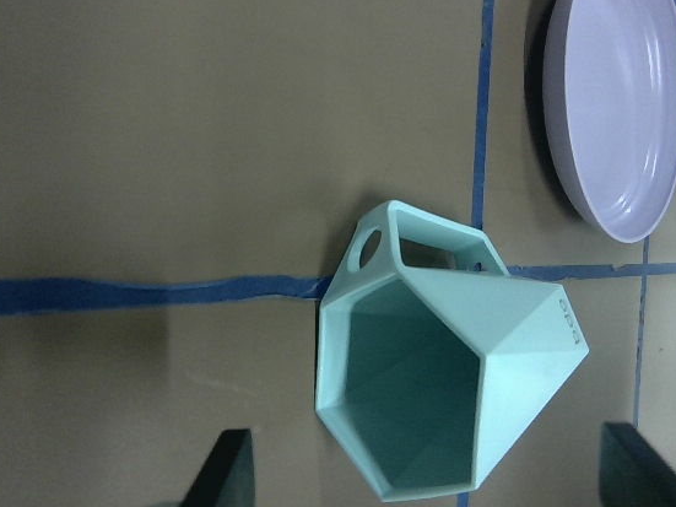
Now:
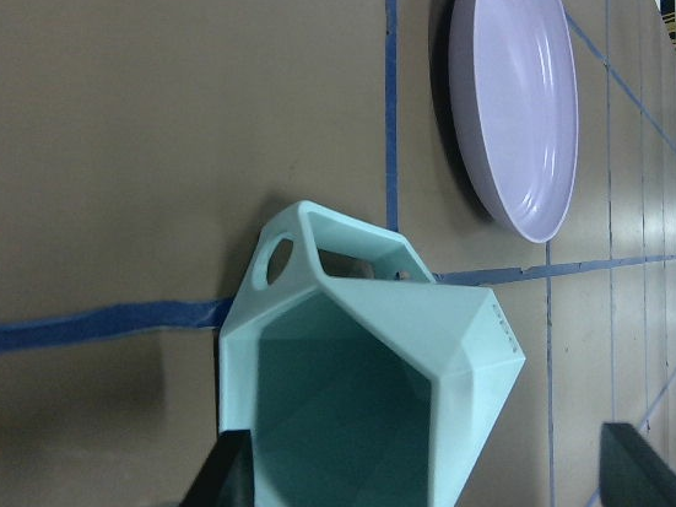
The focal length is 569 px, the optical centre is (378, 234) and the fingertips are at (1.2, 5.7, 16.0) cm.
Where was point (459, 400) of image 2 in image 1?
[507, 379]
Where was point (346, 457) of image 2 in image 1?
[421, 416]
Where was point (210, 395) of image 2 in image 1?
[311, 353]
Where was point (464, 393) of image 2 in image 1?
[512, 373]
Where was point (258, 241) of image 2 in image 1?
[355, 231]
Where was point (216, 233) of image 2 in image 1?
[320, 223]
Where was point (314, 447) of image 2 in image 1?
[393, 405]
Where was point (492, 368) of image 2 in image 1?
[546, 356]
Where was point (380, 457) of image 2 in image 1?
[446, 419]
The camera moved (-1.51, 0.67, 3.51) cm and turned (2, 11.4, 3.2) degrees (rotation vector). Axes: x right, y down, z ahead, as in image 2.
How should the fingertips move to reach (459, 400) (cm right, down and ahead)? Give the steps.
Match in image 1: (507, 379)
Lens distortion: small
Corrected for the turn = (507, 379) rotated by (-2, -11.4, -3.2) degrees = (401, 392)
Shift in x = 401 - 459 = -58 px
Pixels from centre = 401 - 378 = 23 px
Depth = (focal length · move right - pixels from centre · move ahead) / shift = (569 · (-1.51) - 23 · 3.51) / (-58) = (-859.19 - 80.73) / (-58) = -939.92 / (-58) = 16.2 cm
Right of the camera = (x - centre x) · depth / focal length = (459 - 378) · 16.2 / 569 = 2.3 cm
Down from the camera = (y - centre y) · depth / focal length = (400 - 234) · 16.2 / 569 = 4.7 cm
From the fingertips = (right, down, depth) - fingertips = (2.3, 4.7, 16.2) - (1.2, 5.7, 16.0) = (1.1, -1.0, 0.2) cm
If I closed now, would that point be between the fingertips? yes
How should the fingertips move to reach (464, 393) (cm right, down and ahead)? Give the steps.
Match in image 1: (512, 373)
Lens distortion: small
Corrected for the turn = (512, 373) rotated by (-2, -11.4, -3.2) degrees = (405, 386)
Shift in x = 405 - 464 = -59 px
Pixels from centre = 405 - 378 = 27 px
Depth = (focal length · move right - pixels from centre · move ahead) / shift = (569 · (-1.51) - 27 · 3.51) / (-59) = (-859.19 - 94.77) / (-59) = -953.96 / (-59) = 16.2 cm
Right of the camera = (x - centre x) · depth / focal length = (464 - 378) · 16.2 / 569 = 2.4 cm
Down from the camera = (y - centre y) · depth / focal length = (393 - 234) · 16.2 / 569 = 4.5 cm
From the fingertips = (right, down, depth) - fingertips = (2.4, 4.5, 16.2) - (1.2, 5.7, 16.0) = (1.2, -1.2, 0.2) cm
If I closed now, would that point be between the fingertips? maybe
